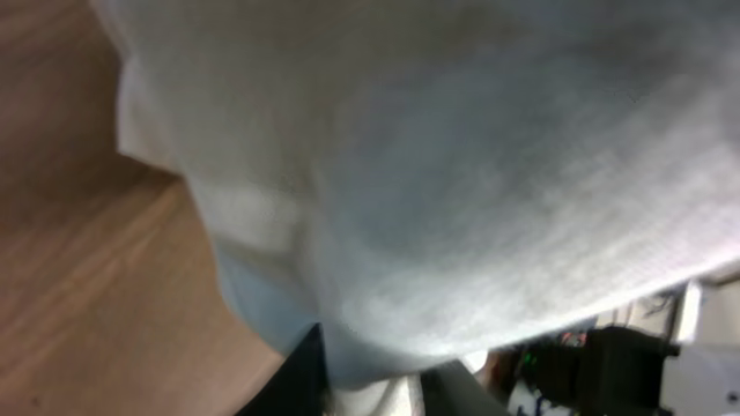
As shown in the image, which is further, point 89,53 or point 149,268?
point 89,53

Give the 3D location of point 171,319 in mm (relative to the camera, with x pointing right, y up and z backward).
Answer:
(-183, -102, -340)

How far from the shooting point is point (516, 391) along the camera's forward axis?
1.296 ft

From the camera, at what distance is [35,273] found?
1.049 ft

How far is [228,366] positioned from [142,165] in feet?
0.694

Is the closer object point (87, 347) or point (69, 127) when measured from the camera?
point (87, 347)

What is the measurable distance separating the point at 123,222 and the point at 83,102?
0.428ft

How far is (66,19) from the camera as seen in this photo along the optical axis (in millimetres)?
384

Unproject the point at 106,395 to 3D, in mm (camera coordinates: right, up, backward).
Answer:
(-223, -158, -312)

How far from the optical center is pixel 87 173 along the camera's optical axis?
1.154 ft

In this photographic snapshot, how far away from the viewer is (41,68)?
36.5 cm

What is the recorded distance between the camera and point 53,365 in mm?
307

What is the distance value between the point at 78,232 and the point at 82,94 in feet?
0.464

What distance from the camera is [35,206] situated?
333mm

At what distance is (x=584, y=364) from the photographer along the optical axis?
32.5 centimetres

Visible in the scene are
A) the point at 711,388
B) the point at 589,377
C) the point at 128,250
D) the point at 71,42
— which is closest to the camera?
the point at 711,388

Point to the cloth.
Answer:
(463, 173)

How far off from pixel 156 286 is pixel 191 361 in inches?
2.98
